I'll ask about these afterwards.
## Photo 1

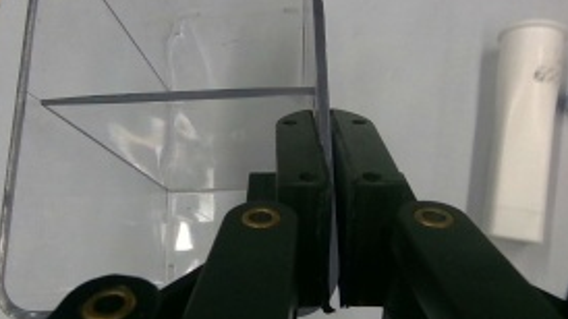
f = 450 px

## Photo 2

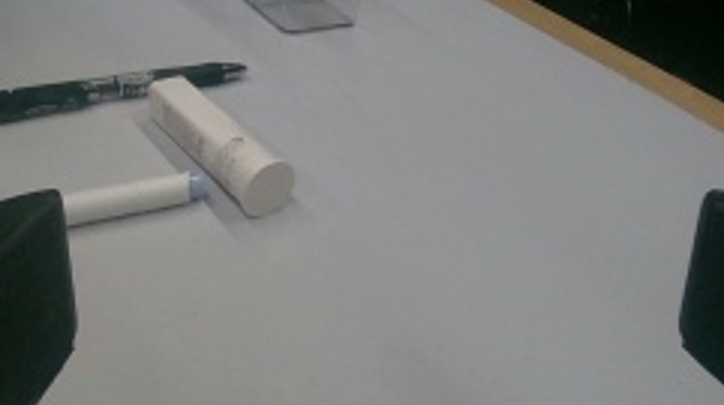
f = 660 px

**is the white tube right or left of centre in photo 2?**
left

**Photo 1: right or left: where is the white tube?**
right

